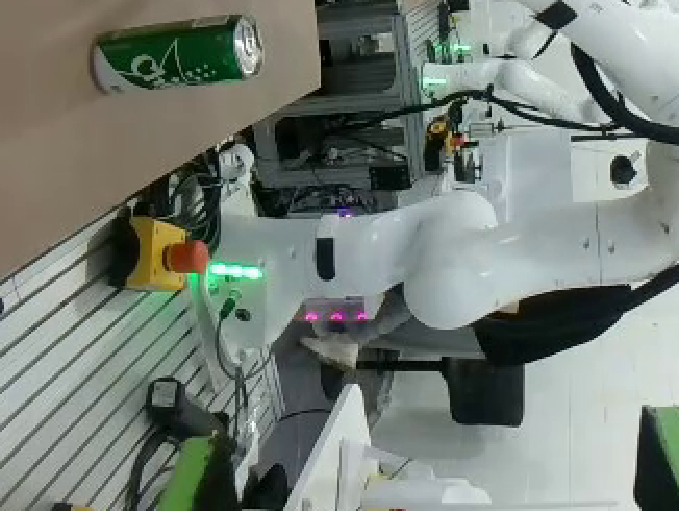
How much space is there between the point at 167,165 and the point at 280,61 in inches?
13.00

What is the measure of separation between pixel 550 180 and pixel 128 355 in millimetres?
2324

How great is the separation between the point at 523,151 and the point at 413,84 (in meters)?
0.635

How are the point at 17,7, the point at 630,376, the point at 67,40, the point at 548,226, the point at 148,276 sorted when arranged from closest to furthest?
1. the point at 17,7
2. the point at 67,40
3. the point at 148,276
4. the point at 548,226
5. the point at 630,376

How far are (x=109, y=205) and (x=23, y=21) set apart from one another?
17.4cm

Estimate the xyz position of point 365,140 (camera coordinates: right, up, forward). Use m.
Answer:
(0.104, 0.466, 3.042)

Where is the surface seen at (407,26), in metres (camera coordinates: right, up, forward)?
(0.228, 0.793, 2.517)

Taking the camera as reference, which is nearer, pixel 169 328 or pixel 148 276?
pixel 148 276

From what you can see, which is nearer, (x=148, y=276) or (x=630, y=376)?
(x=148, y=276)

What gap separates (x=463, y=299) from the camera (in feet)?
3.071

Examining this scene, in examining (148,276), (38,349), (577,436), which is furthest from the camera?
(577,436)

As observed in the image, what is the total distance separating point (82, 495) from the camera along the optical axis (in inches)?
30.37

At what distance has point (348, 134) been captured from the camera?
10.042 feet

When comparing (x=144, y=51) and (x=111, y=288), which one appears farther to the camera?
(x=111, y=288)

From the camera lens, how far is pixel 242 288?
103.0 centimetres

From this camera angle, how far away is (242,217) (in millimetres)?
1071

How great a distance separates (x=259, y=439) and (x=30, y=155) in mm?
774

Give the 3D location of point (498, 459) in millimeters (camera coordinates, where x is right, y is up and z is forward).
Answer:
(782, -1020, 3596)

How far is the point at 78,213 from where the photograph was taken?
1.871 ft

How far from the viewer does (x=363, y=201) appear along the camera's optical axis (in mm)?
3177

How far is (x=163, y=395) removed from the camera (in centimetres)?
90.8

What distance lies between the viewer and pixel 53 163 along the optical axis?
0.538 m

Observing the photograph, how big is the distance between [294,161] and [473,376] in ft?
4.641
